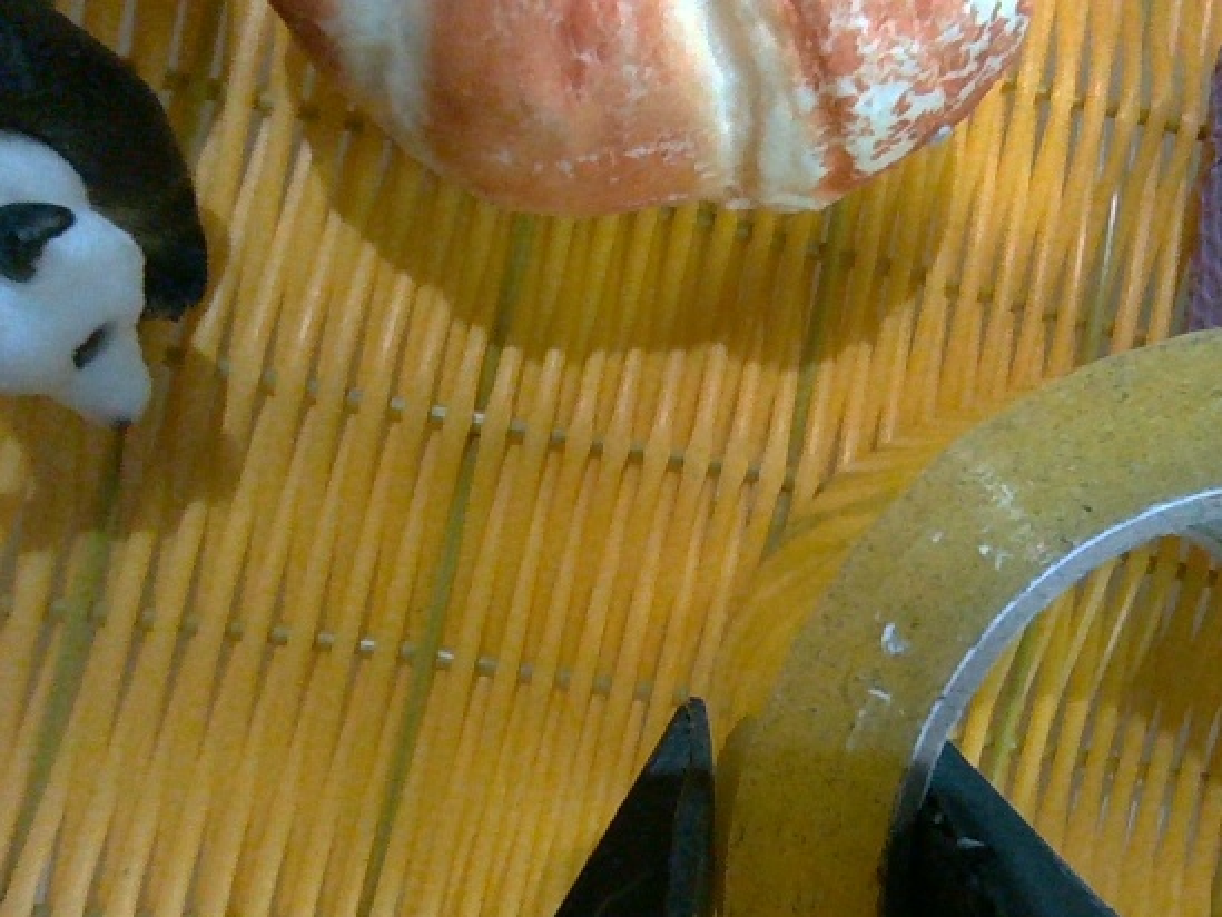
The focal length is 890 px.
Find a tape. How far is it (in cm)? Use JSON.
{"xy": [980, 501], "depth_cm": 8.0}
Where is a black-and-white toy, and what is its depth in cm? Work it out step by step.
Position in the image: (67, 248)
Edge pixels: (104, 47), (104, 424)
Size in the image = 424 - 47 = 377 px
Real size: about 4.0 cm
Distance from the camera = focal length * real size / size in the image = 890 * 4.0 / 377 = 9.4 cm
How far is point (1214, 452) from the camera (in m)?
0.08
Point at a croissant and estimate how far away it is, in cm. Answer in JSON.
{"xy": [671, 76], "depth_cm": 8.9}
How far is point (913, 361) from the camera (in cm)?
13.7
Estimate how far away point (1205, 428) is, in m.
0.08
